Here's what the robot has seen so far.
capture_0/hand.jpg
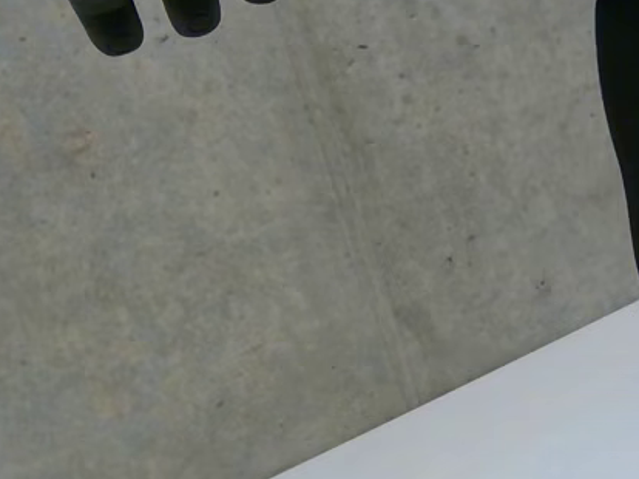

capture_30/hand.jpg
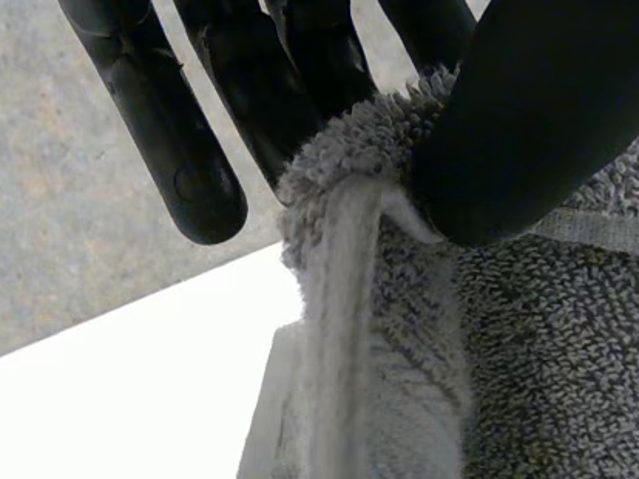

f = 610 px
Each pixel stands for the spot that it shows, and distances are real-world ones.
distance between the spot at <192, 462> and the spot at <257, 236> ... 33.5 centimetres
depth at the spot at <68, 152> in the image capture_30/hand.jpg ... 61.6 centimetres
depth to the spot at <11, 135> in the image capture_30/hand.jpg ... 60.1 centimetres
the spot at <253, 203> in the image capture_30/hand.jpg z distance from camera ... 66.8 centimetres
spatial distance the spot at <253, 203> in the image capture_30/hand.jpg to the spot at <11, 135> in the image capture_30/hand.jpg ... 23.8 centimetres
